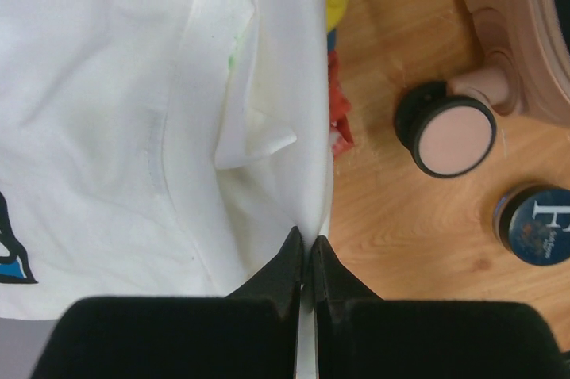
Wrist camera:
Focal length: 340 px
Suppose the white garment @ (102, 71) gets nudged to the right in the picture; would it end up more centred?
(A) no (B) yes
(B)

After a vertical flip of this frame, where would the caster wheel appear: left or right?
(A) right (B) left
(A)

